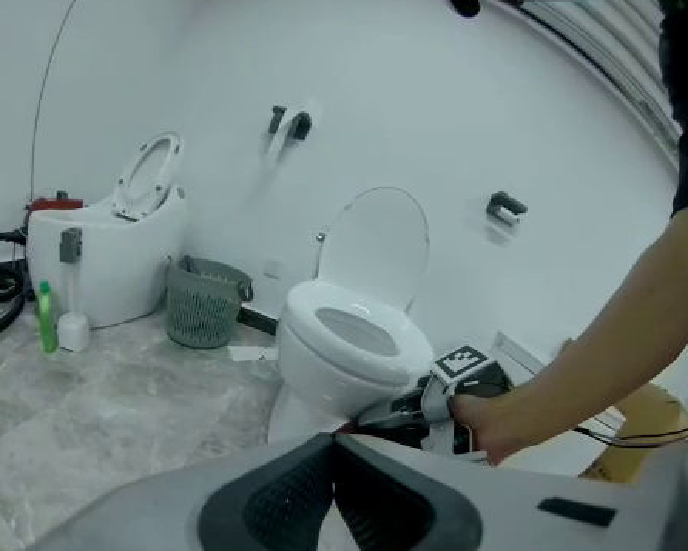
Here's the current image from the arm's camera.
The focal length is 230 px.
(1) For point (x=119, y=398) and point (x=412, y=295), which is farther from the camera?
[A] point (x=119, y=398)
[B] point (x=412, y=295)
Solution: [B] point (x=412, y=295)
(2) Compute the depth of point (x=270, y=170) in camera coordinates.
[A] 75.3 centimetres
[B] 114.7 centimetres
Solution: [B] 114.7 centimetres
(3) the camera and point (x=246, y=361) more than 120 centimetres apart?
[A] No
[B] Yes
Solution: [A] No
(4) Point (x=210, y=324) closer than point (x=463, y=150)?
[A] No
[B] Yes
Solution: [B] Yes
